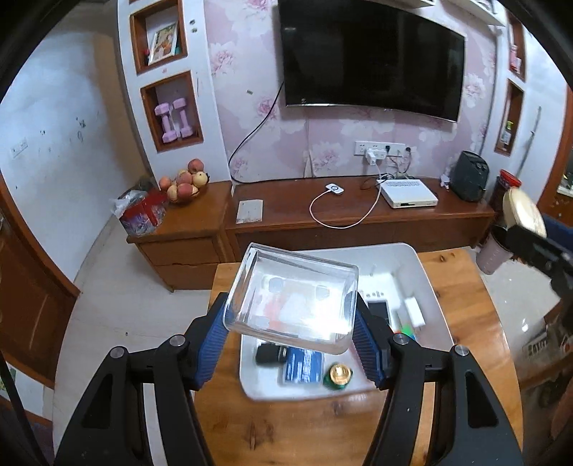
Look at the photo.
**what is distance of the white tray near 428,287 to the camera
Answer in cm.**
Roughly 30.7cm from the viewpoint.

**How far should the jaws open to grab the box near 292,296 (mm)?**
About 58mm across.

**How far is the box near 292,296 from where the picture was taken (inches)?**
3.9in or so.

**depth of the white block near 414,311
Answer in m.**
0.313m from the camera.

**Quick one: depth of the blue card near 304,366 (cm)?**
Approximately 28.1cm.

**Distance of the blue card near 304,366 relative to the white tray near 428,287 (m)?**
My estimate is 0.236m.

